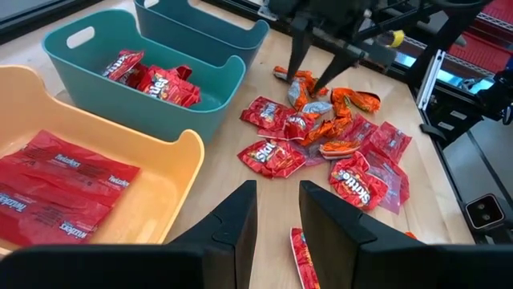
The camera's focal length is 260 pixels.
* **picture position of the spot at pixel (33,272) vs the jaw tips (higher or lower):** Lower
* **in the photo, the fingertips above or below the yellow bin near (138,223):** Above
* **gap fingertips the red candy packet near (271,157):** 232 mm
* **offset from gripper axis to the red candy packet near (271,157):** Right 5 mm, then down 74 mm
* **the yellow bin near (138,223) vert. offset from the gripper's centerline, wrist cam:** Down 96 mm
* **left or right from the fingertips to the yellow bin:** Left
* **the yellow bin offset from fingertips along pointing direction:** 108 mm
